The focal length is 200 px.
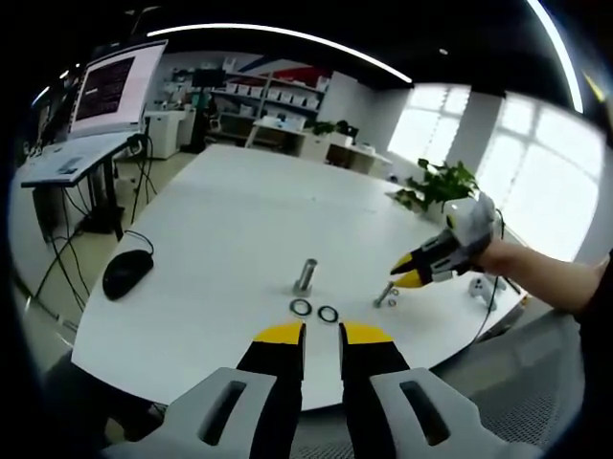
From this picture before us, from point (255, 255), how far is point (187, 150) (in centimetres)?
421.1

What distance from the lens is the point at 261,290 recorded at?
1.020 feet

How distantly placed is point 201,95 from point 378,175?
12.159 feet

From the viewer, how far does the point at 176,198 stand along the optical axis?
1.441 feet

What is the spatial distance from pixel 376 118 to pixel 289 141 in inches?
103.32

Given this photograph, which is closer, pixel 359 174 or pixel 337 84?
pixel 359 174

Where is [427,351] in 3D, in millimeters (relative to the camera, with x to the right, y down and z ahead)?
(196, 214, 283)

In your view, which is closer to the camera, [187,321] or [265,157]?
[187,321]

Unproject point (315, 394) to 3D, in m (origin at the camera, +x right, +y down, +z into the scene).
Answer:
(-0.005, 0.199, 0.192)

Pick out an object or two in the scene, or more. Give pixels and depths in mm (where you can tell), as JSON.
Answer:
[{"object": "steel threaded stud", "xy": [306, 275], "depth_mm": 312}, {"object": "monitor", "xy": [115, 91]}, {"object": "potted plant", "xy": [436, 186], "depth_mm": 865}, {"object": "black mouse", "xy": [125, 272]}, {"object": "white table", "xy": [221, 220], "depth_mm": 431}]

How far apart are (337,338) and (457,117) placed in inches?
152.78

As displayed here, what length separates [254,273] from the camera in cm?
33.5

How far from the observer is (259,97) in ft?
14.102

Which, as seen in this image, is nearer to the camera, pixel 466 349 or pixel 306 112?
pixel 466 349

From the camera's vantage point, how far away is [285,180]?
0.773 meters

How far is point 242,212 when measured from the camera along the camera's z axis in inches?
18.97

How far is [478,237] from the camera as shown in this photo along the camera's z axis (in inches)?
8.77

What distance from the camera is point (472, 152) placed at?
2.223 meters
